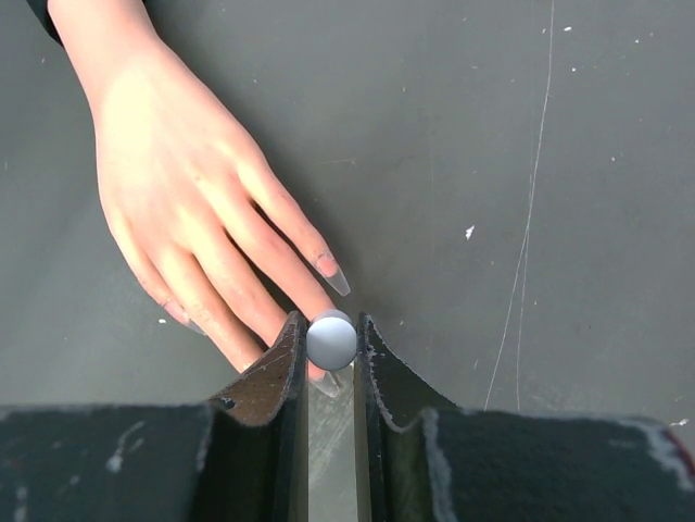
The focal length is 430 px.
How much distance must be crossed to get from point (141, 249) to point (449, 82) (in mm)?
169

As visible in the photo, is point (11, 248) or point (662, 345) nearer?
point (662, 345)

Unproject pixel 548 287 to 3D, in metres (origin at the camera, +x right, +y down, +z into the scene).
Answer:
(0.089, 0.010, 0.186)

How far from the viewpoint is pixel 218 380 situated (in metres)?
0.210

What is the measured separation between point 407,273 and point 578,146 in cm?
9.6

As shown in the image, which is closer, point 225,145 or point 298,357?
point 298,357

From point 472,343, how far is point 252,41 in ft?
0.641

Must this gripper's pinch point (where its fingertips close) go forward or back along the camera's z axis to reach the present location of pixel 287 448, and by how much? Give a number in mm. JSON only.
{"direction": "back", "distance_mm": 85}

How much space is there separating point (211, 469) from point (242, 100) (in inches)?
8.75

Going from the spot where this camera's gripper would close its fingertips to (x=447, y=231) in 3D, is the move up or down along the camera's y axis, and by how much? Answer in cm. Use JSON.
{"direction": "up", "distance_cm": 3.6}

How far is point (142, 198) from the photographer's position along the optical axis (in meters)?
0.187

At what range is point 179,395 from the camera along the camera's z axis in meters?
0.213

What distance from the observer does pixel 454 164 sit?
0.660ft

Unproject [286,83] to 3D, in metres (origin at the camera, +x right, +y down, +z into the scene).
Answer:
(-0.032, -0.096, 0.224)

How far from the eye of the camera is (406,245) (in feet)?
0.658

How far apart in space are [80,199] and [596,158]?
269 millimetres

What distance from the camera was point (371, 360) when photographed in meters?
0.102

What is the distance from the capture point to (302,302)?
18.2 cm

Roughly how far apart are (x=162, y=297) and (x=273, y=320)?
6.2 cm

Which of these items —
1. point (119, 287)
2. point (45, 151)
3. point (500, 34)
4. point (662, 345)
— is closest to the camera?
point (662, 345)

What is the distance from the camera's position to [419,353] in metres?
0.193

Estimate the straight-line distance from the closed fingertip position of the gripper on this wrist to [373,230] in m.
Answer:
0.069

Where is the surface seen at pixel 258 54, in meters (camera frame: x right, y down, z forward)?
(-0.048, -0.114, 0.230)

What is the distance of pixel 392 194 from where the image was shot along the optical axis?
0.674ft

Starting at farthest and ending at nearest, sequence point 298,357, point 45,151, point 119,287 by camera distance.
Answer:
point 45,151 → point 119,287 → point 298,357

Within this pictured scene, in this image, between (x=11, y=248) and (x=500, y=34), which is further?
(x=11, y=248)

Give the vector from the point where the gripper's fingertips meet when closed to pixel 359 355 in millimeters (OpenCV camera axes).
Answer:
(7, 3, -41)
